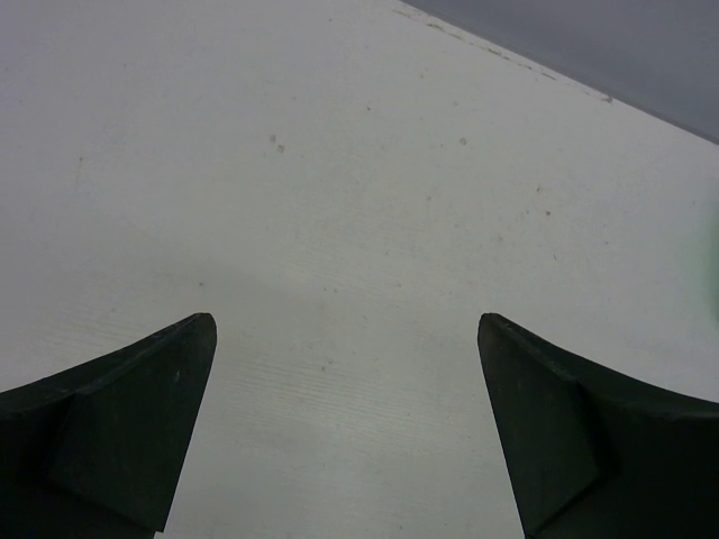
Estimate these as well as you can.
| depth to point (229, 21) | 15.5 inches |
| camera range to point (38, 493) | 2.7 inches |
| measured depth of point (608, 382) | 3.4 inches |
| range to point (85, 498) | 3.1 inches |
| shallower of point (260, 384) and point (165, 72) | point (260, 384) |
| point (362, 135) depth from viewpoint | 15.4 inches |
